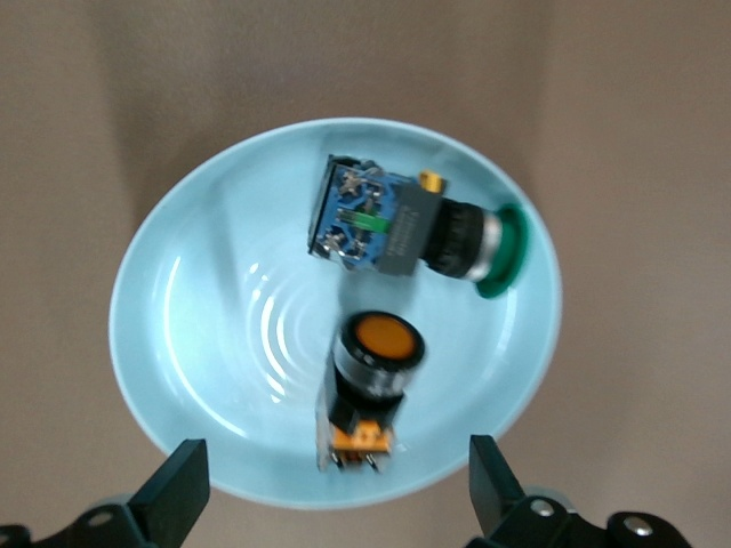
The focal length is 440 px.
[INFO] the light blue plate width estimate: 7.2 inches
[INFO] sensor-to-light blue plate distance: 7.4 inches
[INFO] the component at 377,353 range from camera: 6.6 inches
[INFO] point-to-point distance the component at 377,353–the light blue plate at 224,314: 2.7 inches
